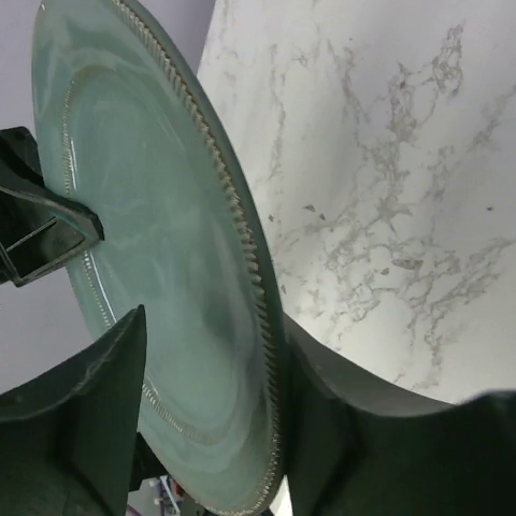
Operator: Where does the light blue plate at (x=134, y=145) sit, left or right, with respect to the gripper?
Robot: left
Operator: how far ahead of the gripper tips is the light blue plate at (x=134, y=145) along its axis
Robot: around 2.7 inches
